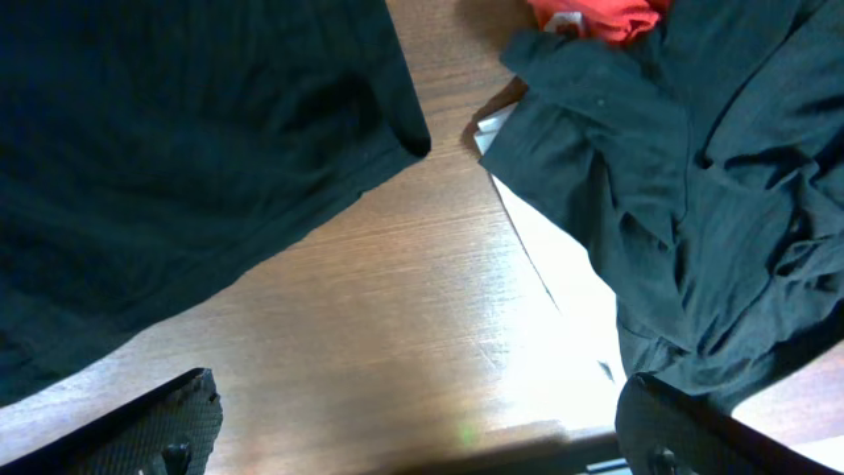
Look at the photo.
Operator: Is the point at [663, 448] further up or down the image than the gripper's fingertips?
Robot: In the image, the point at [663, 448] appears further down.
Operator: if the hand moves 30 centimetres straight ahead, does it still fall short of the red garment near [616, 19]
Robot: no
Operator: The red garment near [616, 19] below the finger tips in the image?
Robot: No.
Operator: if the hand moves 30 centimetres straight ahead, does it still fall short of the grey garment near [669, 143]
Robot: no
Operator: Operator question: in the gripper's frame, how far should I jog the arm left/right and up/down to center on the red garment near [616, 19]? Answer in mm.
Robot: The gripper should go 108 millimetres to the right and 83 millimetres up.
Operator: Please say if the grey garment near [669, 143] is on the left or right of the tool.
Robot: It's right for the grey garment near [669, 143].
